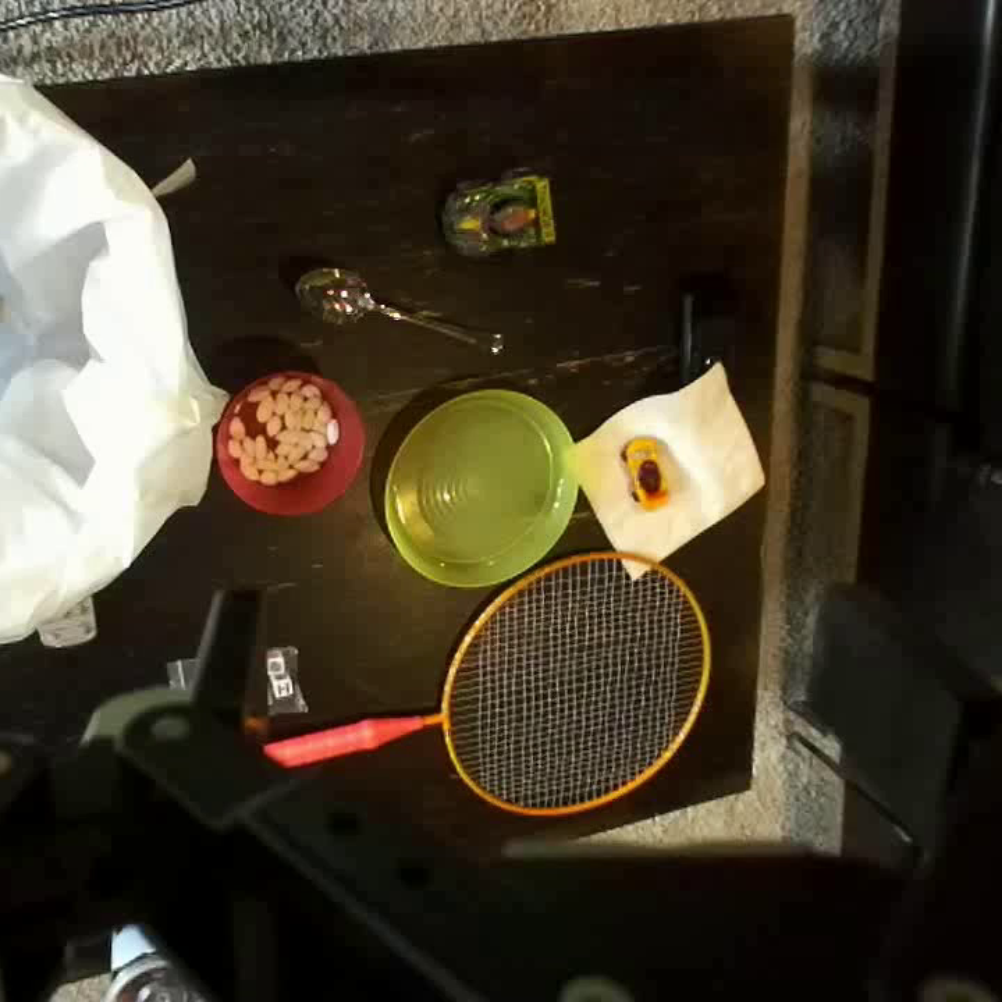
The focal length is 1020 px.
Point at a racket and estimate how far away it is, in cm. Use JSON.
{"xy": [575, 682], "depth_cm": 101.8}
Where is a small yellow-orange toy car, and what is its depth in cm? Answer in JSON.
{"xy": [646, 473], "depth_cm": 95.6}
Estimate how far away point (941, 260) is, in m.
1.097
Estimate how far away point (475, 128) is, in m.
0.815
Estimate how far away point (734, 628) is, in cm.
105.1
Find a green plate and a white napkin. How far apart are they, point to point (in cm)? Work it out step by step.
Green plate: at (480, 486), depth: about 92.0 cm
White napkin: at (707, 430), depth: about 95.5 cm
Gap across the image: about 22.3 cm
Depth gap = 95.5 - 92.0 = 3.5 cm
Total distance = sqrt(gap across the image^2 + depth gap^2) = sqrt(22.3^2 + 3.5^2) = 22.6 cm
